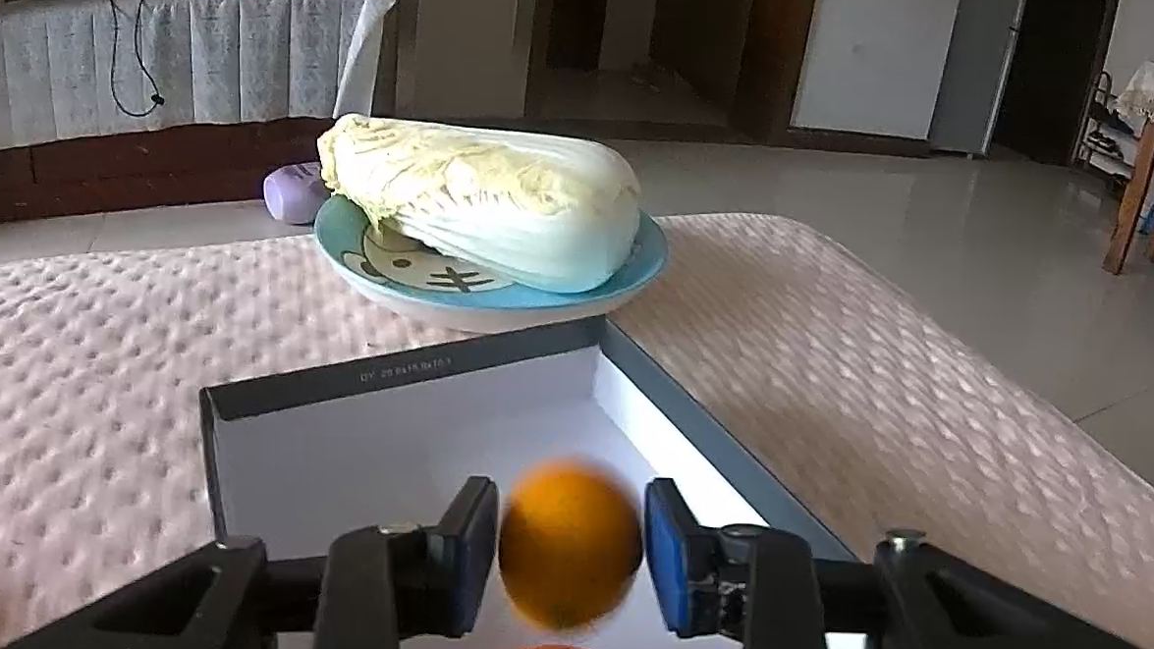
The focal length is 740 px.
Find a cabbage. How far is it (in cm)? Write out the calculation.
Position in the image: (486, 200)
Edge pixels: (468, 262), (486, 129)
Span in the image = sqrt((486 - 468)**2 + (262 - 129)**2) = 134 px
Physical span ~ 7.6 cm
Distance from the camera = focal length * physical span / span in the image = 740 * 7.6 / 134 = 42.0 cm
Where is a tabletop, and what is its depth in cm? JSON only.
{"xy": [34, 377], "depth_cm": 29.1}
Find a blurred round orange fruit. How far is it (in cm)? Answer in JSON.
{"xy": [572, 546], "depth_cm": 12.8}
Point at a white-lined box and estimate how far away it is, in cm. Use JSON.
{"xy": [398, 441], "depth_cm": 28.5}
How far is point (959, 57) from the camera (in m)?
2.735
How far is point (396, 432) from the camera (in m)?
0.286
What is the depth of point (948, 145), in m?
3.027
